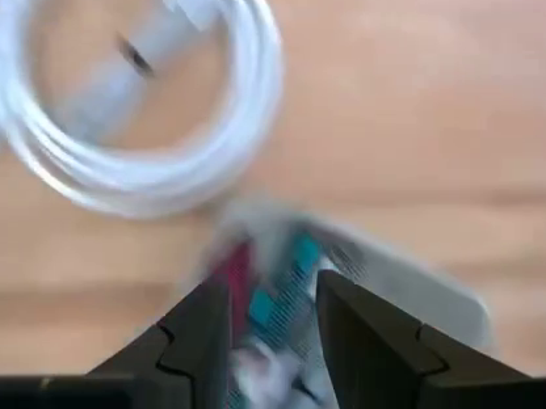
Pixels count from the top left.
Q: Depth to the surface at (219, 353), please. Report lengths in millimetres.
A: Approximately 84 millimetres.
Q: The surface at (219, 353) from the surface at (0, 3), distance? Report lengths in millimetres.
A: Approximately 200 millimetres.
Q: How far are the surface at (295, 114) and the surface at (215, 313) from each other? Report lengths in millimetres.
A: Approximately 179 millimetres.
